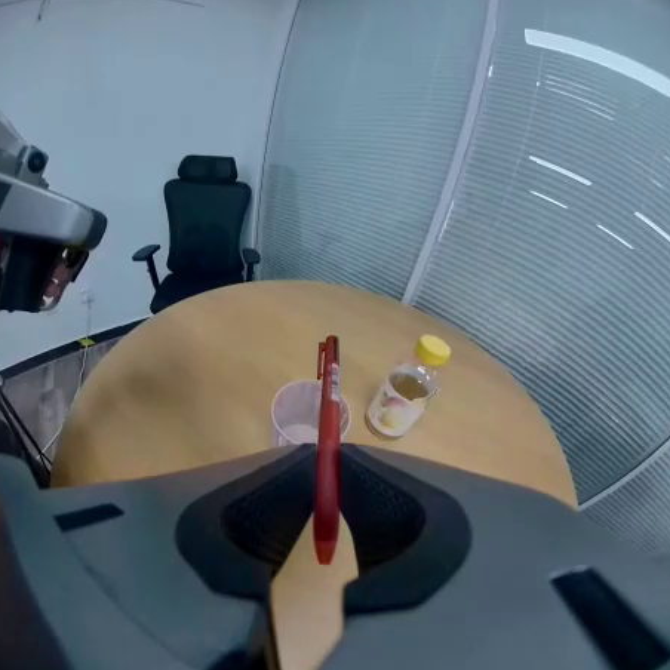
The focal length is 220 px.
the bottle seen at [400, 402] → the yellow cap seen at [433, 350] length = 80 mm
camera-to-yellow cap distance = 243 mm
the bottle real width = 56 mm
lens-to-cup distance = 286 mm
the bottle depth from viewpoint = 272 mm
